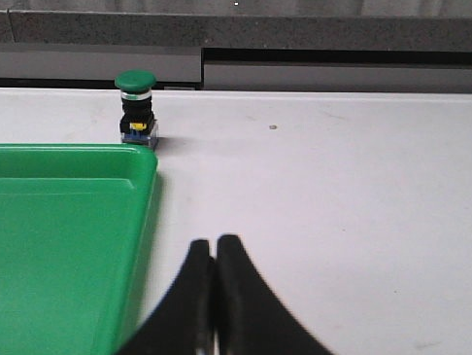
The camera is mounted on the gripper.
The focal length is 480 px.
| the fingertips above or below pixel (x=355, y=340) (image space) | above |
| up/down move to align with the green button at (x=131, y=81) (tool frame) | down: 0.03 metres |
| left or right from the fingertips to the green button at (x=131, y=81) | left |
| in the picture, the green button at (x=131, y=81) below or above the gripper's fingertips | above |
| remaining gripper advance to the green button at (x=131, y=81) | 0.33 metres |
